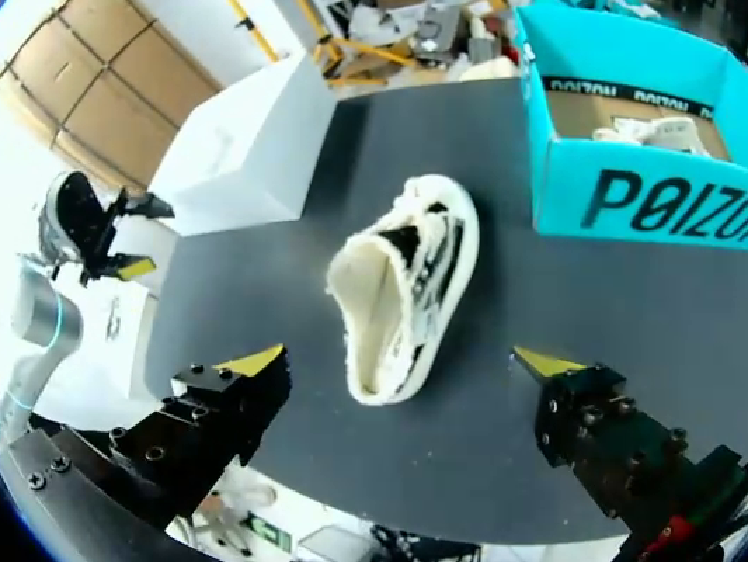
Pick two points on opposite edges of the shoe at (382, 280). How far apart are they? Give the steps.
Real span ≈ 13.5 cm
Opposite edges: (333, 258), (454, 312)
Apparent span = √((454 - 333)² + (312 - 258)²) = 133 px
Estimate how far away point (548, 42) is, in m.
0.324
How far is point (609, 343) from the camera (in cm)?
24.6
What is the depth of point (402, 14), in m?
1.684
